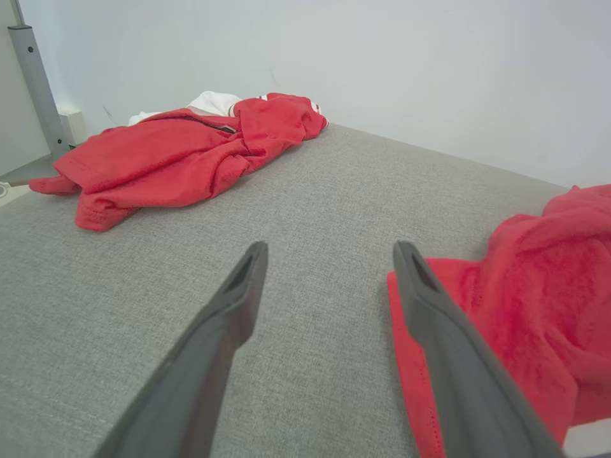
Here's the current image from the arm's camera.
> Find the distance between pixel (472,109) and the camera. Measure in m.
The distance between the lens and pixel (472,109) is 0.58 m.
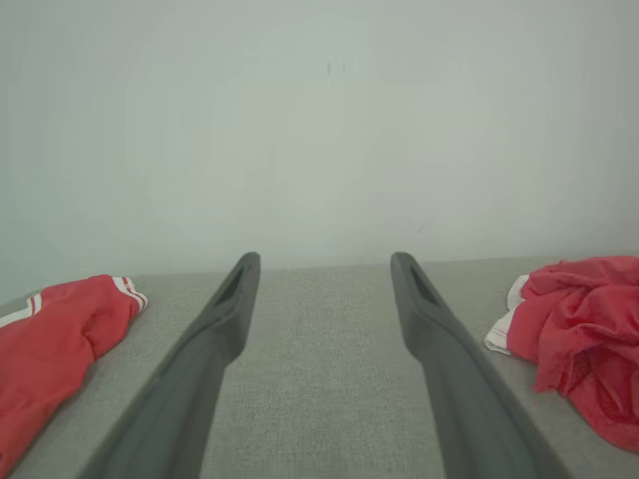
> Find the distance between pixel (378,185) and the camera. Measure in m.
The distance between the lens and pixel (378,185) is 0.55 m.
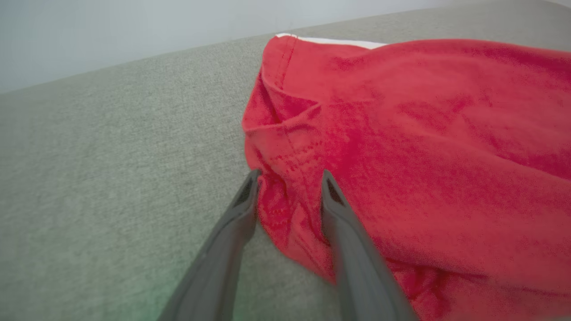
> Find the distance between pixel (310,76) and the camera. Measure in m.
The distance between the lens and pixel (310,76) is 0.16 m.
